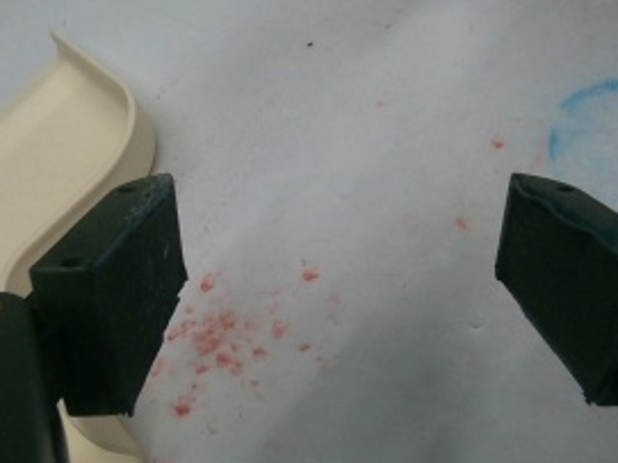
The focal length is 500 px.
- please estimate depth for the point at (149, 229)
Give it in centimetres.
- About 9.4 cm
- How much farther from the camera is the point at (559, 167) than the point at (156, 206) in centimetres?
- About 4.3 cm
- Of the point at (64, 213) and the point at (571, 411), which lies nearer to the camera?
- The point at (571, 411)
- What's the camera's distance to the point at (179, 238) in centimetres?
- About 11.0 cm
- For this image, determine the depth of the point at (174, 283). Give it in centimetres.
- About 10.6 cm
